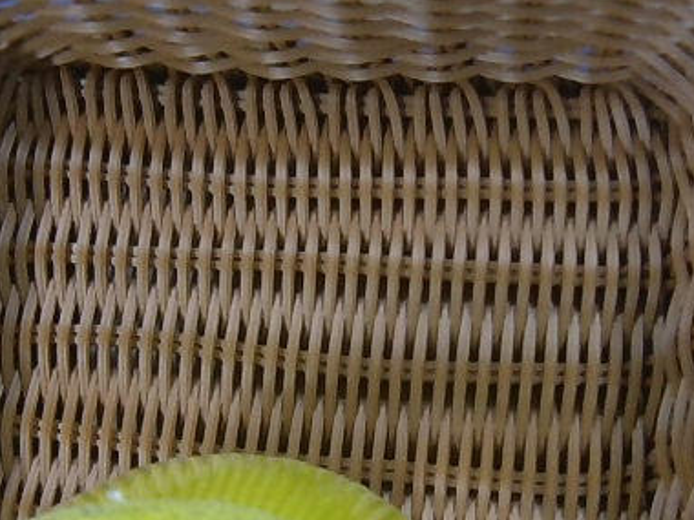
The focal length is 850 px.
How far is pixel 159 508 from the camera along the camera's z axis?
0.12 m

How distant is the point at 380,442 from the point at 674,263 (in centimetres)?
8.3

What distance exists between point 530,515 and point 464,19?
11.7 cm

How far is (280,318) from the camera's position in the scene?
0.21 metres

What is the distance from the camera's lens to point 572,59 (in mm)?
203

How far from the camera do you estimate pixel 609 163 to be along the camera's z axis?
0.679 ft

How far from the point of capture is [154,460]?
0.21 meters

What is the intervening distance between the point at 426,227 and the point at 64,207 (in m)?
0.09

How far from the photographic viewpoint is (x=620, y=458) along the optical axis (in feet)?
0.65

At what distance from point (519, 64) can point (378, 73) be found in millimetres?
34

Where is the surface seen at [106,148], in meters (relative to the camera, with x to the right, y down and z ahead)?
(-0.061, -0.028, 0.225)

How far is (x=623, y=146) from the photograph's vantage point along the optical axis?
206 millimetres

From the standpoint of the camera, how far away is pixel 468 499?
203mm

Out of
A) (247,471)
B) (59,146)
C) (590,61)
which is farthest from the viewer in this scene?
(59,146)

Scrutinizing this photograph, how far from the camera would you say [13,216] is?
0.741ft

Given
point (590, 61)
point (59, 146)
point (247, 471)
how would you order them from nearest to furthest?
point (247, 471), point (590, 61), point (59, 146)

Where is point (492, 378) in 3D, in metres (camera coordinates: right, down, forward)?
(0.035, 0.029, 0.203)

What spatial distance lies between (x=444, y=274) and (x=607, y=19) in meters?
0.07

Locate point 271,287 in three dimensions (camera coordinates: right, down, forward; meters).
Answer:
(-0.019, 0.007, 0.212)

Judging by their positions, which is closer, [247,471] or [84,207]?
[247,471]

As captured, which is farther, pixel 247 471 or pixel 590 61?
pixel 590 61

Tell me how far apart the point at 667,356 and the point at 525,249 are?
4.2 centimetres
